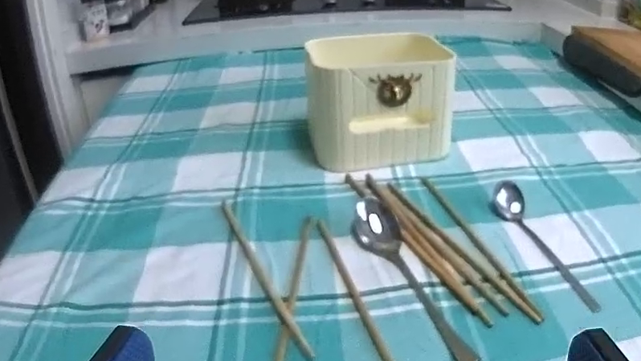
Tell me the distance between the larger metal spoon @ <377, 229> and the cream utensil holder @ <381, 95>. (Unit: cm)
around 15.5 centimetres
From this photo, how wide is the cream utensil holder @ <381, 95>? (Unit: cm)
around 15.9 centimetres
